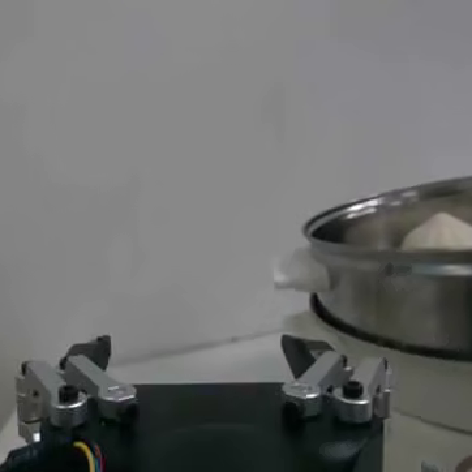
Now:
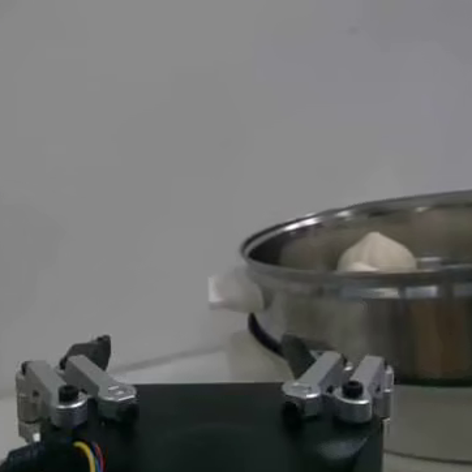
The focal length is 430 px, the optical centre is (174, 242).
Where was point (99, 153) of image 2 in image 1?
[156, 140]
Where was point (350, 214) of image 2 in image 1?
[416, 194]
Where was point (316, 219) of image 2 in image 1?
[380, 200]
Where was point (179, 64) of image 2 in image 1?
[234, 49]
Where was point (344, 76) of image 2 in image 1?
[407, 53]
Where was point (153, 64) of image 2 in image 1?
[208, 50]
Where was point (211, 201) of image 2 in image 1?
[267, 186]
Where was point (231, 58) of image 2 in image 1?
[287, 40]
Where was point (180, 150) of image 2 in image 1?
[235, 135]
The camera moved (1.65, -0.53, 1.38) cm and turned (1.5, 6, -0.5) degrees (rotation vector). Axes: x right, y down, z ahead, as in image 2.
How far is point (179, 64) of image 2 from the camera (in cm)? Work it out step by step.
In image 1: (234, 49)
Lens distortion: small
Without the rotation = (234, 49) rotated by (-1.5, -6, 0.5) degrees = (190, 64)
Parallax in x = 190 − 179 = 11 px
Pixels from centre = 190 − 174 = 16 px
Depth = (focal length × move right − pixels from centre × move ahead) ÷ parallax = (430 × 1.65 − 16 × 1.38) ÷ 11 = (709.5 − 22.08) ÷ 11 = 687.42 ÷ 11 = 62.5 cm
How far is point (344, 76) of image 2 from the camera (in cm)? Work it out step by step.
In image 1: (407, 53)
Lens distortion: small
Without the rotation = (407, 53) rotated by (-1.5, -6, 0.5) degrees = (351, 77)
Parallax in x = 351 − 344 = 7 px, too small to triangulate
Depth by eye ≈ 65.2 cm
